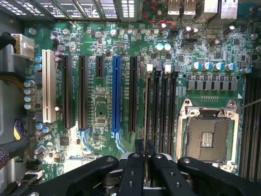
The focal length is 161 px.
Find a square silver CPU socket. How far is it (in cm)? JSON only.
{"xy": [206, 133], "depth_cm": 20.1}
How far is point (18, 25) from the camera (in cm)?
18.8
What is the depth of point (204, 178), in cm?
9.1
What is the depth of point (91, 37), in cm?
19.4
